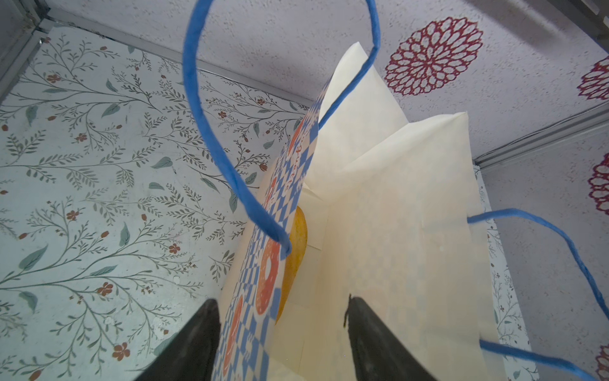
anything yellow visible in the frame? Yes, there's a yellow item partly visible inside the open bag.
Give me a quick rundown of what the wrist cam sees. An open fabric bag with a cream interior, a checkered outside and blue straps fills the middle and right, with something yellow partly visible inside. Two dark gripper fingers reach in from the bottom edge. Around it are a pale surface with a leafy floral print and grey areas with round red lacy motifs.
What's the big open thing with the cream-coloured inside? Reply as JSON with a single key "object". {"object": "tote bag"}
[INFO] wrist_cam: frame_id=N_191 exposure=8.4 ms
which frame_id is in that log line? The frame_id is N_191.
How far would I have to move to get from point (539, 156) to the wall at (273, 41) in a straight line (centimetres)? Tell me briefly. approx 80.1 centimeters
ok so point (493, 270) and point (438, 44), which one is further away from the camera in this shot
Answer in a sentence. The more distant is point (493, 270).
dist point (438, 44) to point (422, 12) (centimetres)? Tell me briefly. Estimated: 8.0 centimeters.
